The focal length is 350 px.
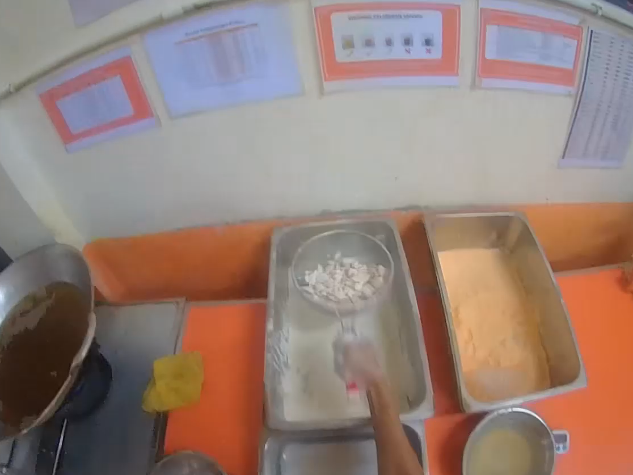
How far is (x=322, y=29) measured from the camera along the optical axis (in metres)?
0.583

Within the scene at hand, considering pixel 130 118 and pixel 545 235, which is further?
pixel 545 235

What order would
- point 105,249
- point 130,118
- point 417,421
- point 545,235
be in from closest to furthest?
point 417,421 < point 130,118 < point 545,235 < point 105,249

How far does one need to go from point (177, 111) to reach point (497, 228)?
2.894 ft

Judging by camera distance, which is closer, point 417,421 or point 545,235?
point 417,421

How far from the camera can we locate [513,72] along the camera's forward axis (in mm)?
612

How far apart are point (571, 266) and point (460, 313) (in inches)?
17.02

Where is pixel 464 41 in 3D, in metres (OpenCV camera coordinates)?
(0.307, -0.399, 0.584)

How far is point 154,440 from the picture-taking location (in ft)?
2.183

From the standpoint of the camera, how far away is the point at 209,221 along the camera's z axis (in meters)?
0.951

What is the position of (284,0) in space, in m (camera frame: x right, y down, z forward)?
(-0.048, -0.436, 0.531)

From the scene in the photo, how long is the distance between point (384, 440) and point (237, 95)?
2.330 ft

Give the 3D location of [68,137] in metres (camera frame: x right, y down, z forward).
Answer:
(-0.612, -0.263, 0.685)

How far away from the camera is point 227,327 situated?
2.990ft

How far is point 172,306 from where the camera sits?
0.936 m

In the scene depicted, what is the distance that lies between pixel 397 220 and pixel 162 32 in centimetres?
75.0

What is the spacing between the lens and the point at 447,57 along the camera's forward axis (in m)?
0.612

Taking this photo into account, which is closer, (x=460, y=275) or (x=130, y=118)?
(x=130, y=118)

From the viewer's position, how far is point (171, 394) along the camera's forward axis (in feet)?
2.429

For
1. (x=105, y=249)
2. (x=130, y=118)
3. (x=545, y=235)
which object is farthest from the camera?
(x=105, y=249)

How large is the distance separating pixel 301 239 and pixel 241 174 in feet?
0.719

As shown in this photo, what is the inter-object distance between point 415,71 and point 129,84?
0.609 m

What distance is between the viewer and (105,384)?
2.466 ft
